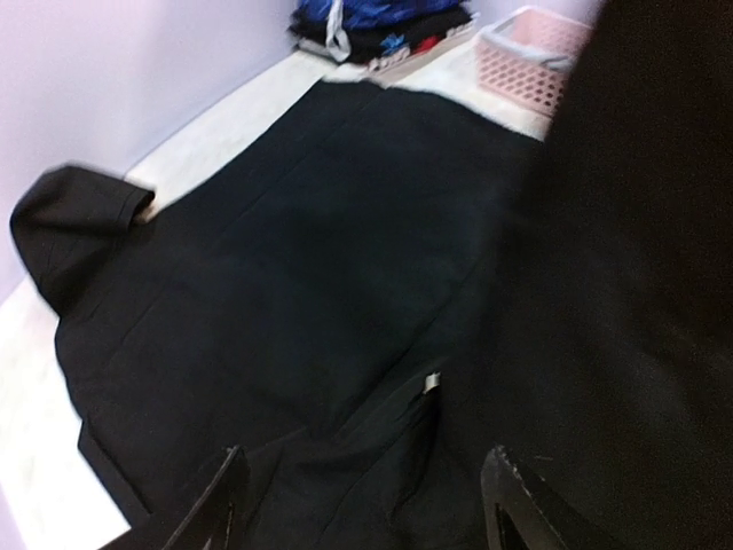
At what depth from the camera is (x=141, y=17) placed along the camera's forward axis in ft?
1.398

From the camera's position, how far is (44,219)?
1.244 feet

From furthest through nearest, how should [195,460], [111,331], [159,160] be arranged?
[159,160], [111,331], [195,460]

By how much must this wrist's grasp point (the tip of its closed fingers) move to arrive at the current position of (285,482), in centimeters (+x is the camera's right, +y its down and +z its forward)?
(-6.9, 13.5, 21.1)

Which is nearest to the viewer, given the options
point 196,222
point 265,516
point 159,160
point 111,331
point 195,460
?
point 265,516

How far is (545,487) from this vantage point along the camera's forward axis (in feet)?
0.226

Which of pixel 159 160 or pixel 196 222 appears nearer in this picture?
pixel 196 222

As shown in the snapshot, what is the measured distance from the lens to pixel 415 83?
1.864 ft

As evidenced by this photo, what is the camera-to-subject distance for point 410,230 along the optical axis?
42.1cm

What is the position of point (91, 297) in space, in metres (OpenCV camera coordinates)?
(-0.352, 0.036, 0.419)

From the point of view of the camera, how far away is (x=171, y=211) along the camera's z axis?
0.475m

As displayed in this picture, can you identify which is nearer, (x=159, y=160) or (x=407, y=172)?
(x=407, y=172)

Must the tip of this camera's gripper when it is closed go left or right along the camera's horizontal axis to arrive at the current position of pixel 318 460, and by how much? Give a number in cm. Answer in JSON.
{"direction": "left", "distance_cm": 3.9}

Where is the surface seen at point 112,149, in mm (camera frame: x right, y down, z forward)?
(-408, -194, 523)

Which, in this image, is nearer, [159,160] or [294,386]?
[294,386]

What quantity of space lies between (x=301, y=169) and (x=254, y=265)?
149 millimetres

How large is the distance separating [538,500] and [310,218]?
0.409 metres

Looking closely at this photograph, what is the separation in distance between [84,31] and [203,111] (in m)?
0.257

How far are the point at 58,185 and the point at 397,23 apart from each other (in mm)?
537

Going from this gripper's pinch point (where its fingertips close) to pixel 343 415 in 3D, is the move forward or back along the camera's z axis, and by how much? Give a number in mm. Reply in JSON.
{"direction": "forward", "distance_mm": 236}

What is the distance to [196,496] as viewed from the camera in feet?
0.218

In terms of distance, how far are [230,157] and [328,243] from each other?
0.227 m

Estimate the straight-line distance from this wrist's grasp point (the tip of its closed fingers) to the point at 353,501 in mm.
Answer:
241

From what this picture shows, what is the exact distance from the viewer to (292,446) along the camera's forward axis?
0.320 m

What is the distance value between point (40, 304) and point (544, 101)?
795mm

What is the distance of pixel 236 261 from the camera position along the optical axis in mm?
427

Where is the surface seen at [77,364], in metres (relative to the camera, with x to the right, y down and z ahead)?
(-0.348, 0.116, 0.377)
